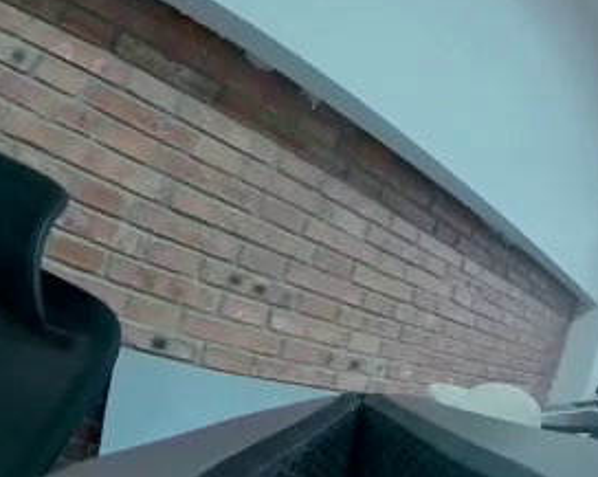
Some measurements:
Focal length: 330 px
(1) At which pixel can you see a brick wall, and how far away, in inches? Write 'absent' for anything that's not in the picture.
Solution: <218, 203>, 28.4 inches
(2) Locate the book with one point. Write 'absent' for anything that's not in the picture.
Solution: absent
